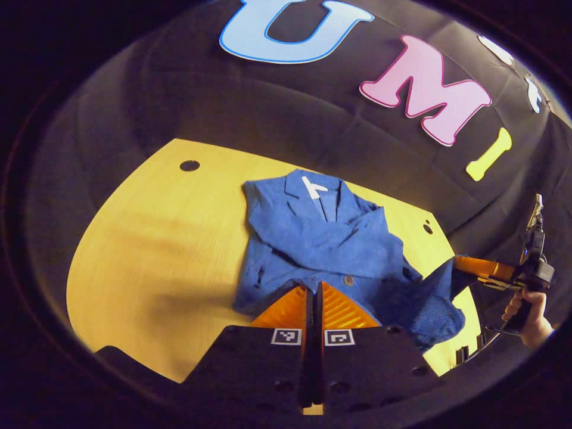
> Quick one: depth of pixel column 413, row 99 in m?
0.322 m.
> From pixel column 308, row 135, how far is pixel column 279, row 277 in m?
0.415 m.
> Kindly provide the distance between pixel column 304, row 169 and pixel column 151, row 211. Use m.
0.451 m.
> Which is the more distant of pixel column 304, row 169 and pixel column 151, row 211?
Pixel column 304, row 169.
